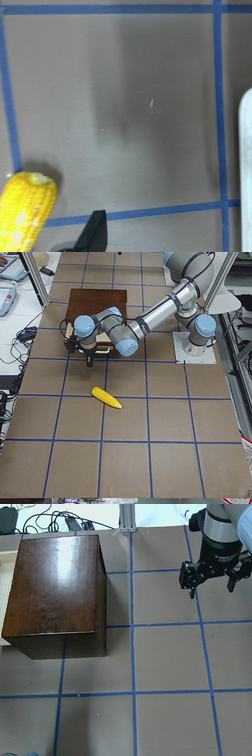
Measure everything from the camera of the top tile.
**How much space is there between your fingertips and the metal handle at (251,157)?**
3.1 inches

